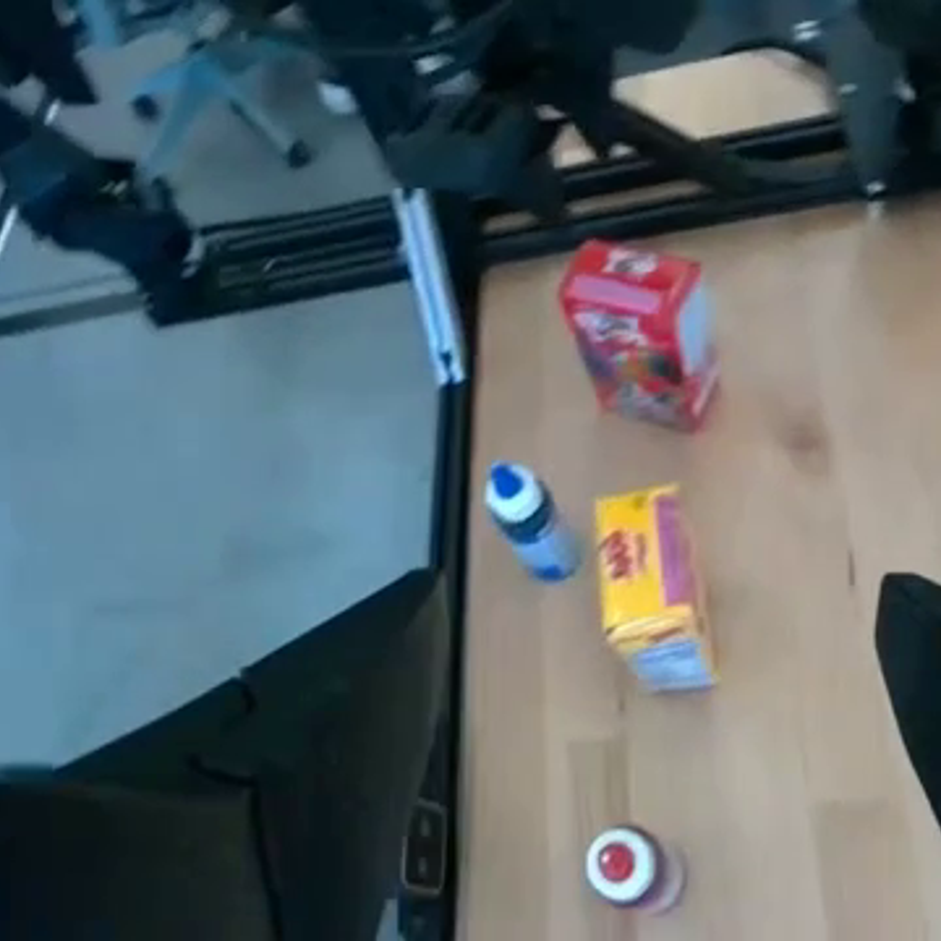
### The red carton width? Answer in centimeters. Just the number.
9.2

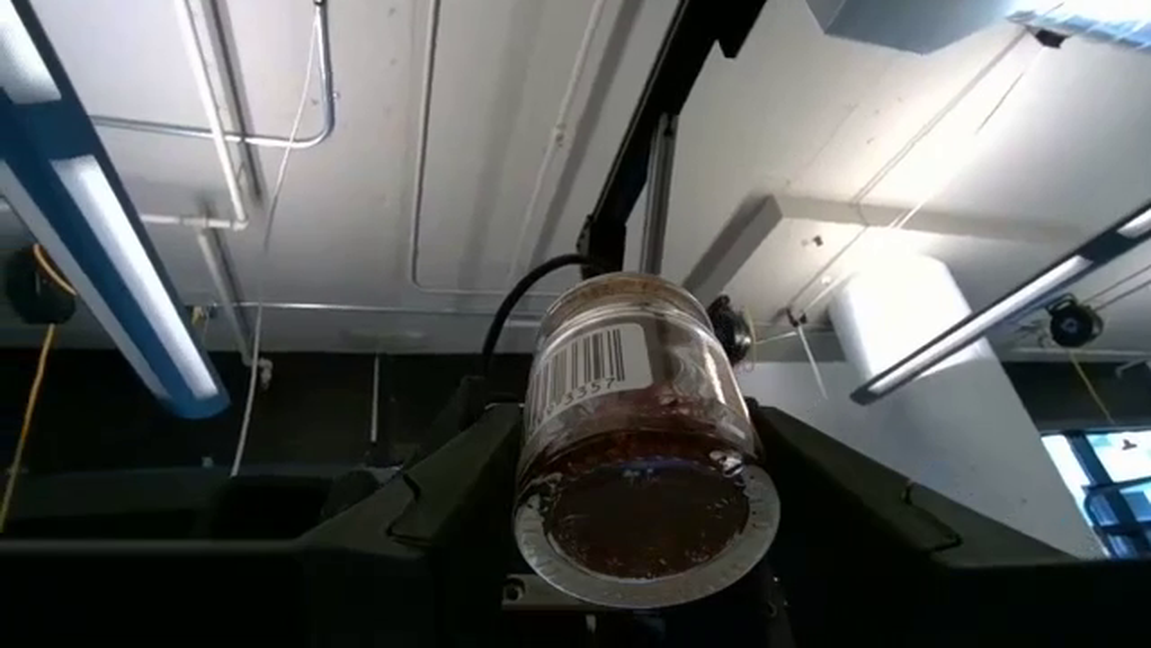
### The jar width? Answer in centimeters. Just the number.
3.6

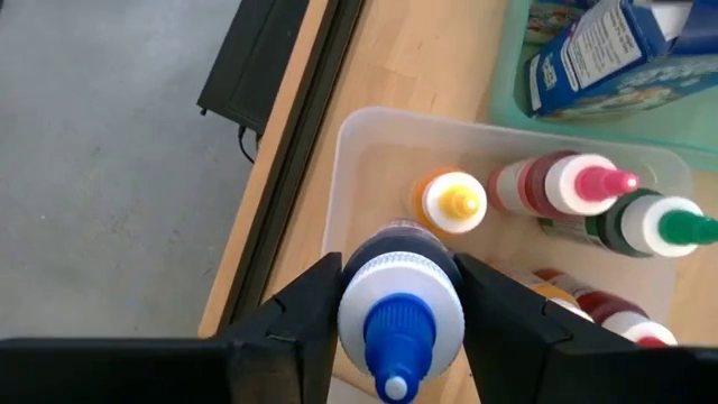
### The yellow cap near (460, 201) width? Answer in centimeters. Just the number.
1.5

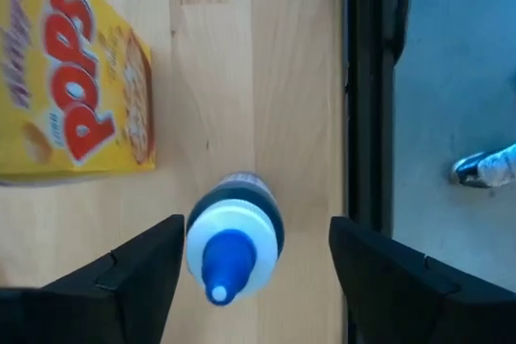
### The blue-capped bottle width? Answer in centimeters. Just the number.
3.5

